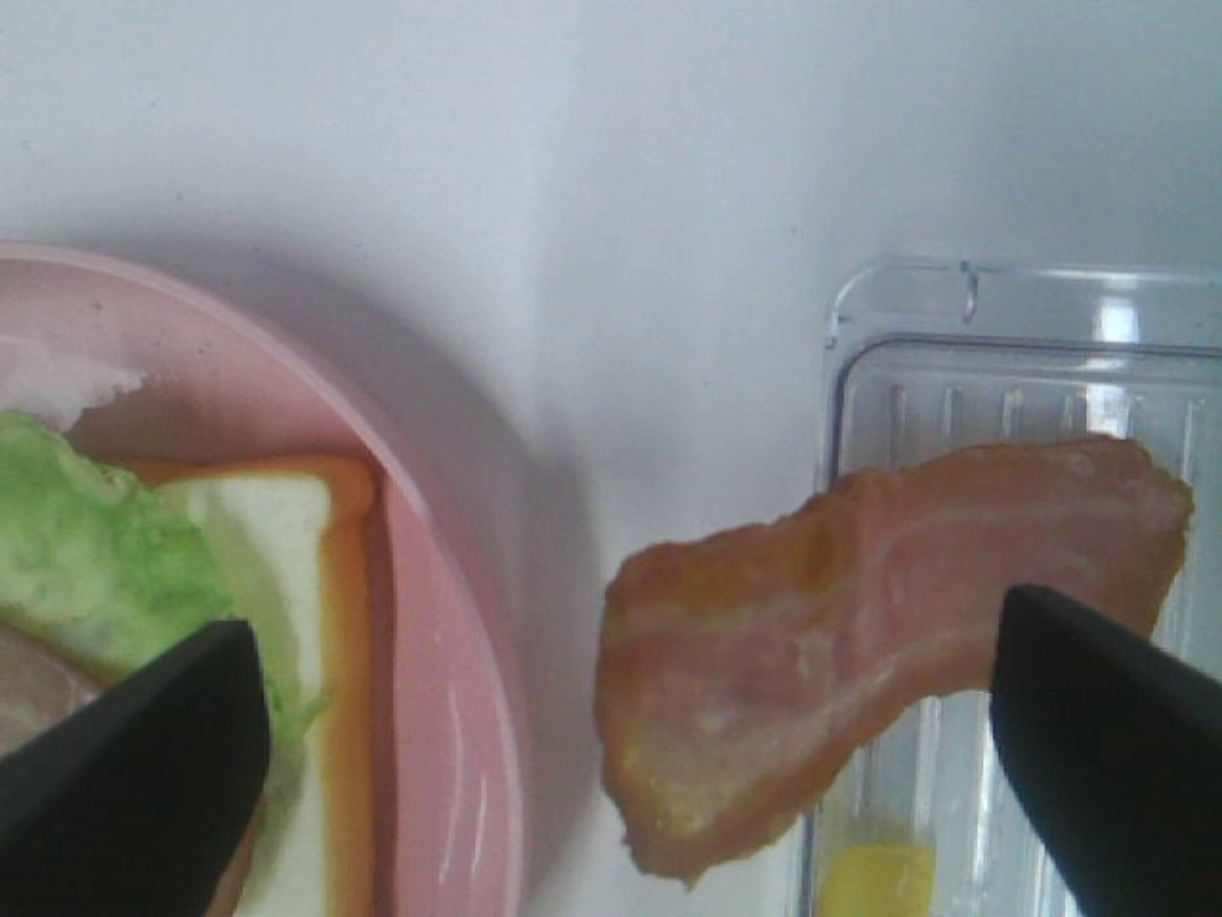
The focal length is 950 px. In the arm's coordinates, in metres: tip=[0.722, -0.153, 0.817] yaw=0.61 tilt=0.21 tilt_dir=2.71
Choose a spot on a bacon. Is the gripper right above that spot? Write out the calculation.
Bacon: at (760, 648)
Going straight down, the gripper lands at: (611, 672)
Gap right in the picture ≈ 0.019 m
Gap up in the picture ≈ 0.003 m
Picture right, in the arm's axes = (cos(yaw), sin(yaw)) = (cos(0.61), sin(0.61)) = (0.820, 0.573)
Picture up, in the arm's axes = (-sin(yaw), cos(yaw)) = (-0.573, 0.820)
Move = gap right · picture right + gap up · picture up = 0.019 · (0.820, 0.573) + 0.003 · (-0.573, 0.820) = (0.014, 0.013) m
Target = tip + move = (0.722, -0.153) + (0.014, 0.013) = (0.736, -0.140) m
Distance to move = √(0.014² + 0.013²) = 0.019 m
Lined up (within 0.02 m)? 0.019 < 0.02, so yes
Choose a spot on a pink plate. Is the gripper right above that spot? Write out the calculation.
Pink plate: at (231, 390)
Going straight down, the gripper lands at: (611, 672)
Gap right in the picture ≈ -0.088 m
Gap up in the picture ≈ 0.022 m
Picture right, in the arm's axes = (cos(yaw), sin(yaw)) = (cos(0.61), sin(0.61)) = (0.820, 0.573)
Picture up, in the arm's axes = (-sin(yaw), cos(yaw)) = (-0.573, 0.820)
Move = gap right · picture right + gap up · picture up = -0.088 · (0.820, 0.573) + 0.022 · (-0.573, 0.820) = (-0.085, -0.032) m
Target = tip + move = (0.722, -0.153) + (-0.085, -0.032) = (0.637, -0.185) m
Distance to move = √((-0.085)² + (-0.032)²) = 0.091 m
Lined up (within 0.02 m)? 0.091 ≥ 0.02, so no
